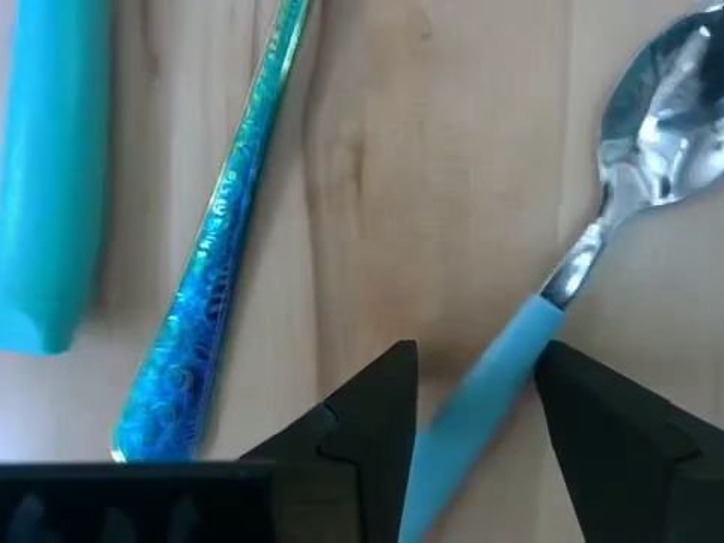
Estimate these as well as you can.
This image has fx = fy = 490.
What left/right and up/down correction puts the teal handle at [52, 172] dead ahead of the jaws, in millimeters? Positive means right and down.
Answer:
-87, -42
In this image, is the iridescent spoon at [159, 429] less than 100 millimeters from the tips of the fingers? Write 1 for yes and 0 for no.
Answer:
1
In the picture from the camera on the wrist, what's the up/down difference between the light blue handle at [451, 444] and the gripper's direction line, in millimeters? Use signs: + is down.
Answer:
13
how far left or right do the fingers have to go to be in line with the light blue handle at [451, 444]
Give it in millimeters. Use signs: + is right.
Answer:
-7
